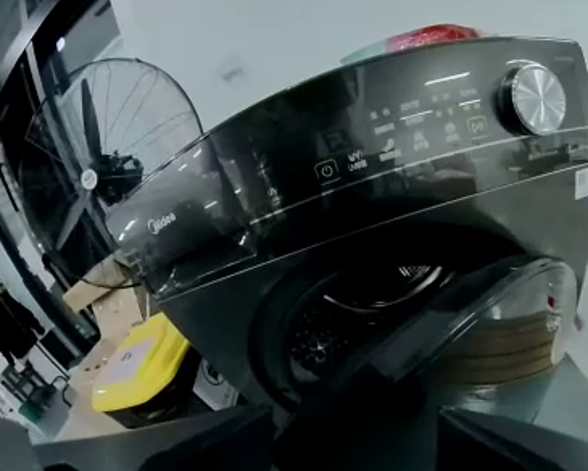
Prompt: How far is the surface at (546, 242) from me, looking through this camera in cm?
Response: 17.7

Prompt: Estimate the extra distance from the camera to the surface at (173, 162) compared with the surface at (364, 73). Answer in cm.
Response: 6.4

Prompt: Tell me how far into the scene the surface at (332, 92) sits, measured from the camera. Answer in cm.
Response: 18.5

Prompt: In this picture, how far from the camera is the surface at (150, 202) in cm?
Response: 26.3

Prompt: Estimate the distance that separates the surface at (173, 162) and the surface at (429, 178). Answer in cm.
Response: 23.6

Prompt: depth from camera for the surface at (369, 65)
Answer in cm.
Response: 17.3

